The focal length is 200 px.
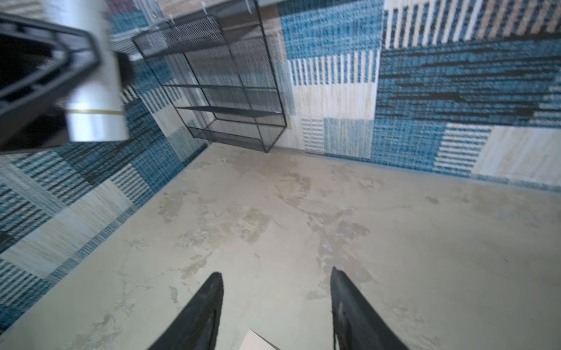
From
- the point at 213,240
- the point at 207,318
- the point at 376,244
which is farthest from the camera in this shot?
the point at 213,240

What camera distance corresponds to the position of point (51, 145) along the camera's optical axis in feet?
0.43

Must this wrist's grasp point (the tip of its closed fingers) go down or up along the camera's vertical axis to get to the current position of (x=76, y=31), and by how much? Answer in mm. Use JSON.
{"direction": "up", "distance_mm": 115}

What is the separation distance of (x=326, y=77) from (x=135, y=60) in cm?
57.1

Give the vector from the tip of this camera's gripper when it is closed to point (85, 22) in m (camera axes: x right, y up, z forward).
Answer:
(-0.098, 0.124, 0.008)

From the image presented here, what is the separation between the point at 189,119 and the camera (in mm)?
774

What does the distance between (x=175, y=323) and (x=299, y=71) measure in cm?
53.3

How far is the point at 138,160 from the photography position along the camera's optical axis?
0.65m

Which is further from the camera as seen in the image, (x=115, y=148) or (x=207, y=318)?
(x=115, y=148)

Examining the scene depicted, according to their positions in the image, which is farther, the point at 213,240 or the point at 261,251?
the point at 213,240

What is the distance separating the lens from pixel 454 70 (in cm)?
36.0

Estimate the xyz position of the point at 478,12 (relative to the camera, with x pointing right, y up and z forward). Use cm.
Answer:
(31.0, 23.2, 30.4)

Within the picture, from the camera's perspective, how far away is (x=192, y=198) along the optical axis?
1.937 ft

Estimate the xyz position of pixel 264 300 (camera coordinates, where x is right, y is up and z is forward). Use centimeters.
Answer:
(-2.3, -21.1, 34.7)

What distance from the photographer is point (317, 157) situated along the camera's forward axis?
605 mm

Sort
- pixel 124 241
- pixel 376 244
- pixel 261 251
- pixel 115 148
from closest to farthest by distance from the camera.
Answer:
pixel 376 244 → pixel 261 251 → pixel 124 241 → pixel 115 148

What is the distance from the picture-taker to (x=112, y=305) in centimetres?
40.6

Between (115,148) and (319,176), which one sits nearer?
(319,176)

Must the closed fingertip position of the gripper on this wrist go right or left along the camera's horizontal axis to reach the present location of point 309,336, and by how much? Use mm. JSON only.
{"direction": "right", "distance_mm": 49}

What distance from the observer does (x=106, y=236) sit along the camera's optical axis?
612 mm

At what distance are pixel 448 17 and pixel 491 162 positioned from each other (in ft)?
0.95

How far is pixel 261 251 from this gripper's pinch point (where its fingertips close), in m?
0.34

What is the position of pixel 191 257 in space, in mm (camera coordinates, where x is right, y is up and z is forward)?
(-194, -180, 445)

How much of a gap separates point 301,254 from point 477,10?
1.556 feet

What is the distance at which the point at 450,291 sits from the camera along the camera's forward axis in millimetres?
296

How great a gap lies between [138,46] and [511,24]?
2.446 ft

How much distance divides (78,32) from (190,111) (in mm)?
734
